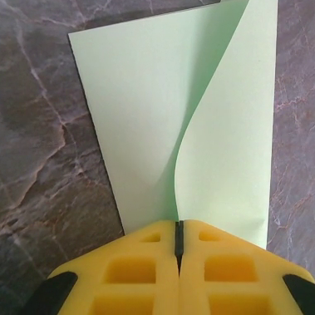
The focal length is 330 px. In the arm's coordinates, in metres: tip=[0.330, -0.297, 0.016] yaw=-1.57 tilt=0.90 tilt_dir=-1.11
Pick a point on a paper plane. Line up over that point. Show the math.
Paper plane: pixel (187, 107)
Spot straight below the gripper: (165, 232)
Gap right in the picture ≈ 0.008 m
Gap up in the picture ≈ 0.037 m
Picture right, in the arm's axes = (cos(yaw), sin(yaw)) = (cos(-1.57), sin(-1.57)) = (0.001, -1.000)
Picture up, in the arm's axes = (-sin(yaw), cos(yaw)) = (1.000, 0.001)
Move = gap right · picture right + gap up · picture up = 0.008 · (0.001, -1.000) + 0.037 · (1.000, 0.001) = (0.037, -0.008) m
Goal = tip + move = (0.330, -0.297) + (0.037, -0.008) = (0.367, -0.305) m
Length of the move = √(0.037² + (-0.008)²) = 0.038 m
Lined up already (within 0.02 m)? 0.038 ≥ 0.02, so no
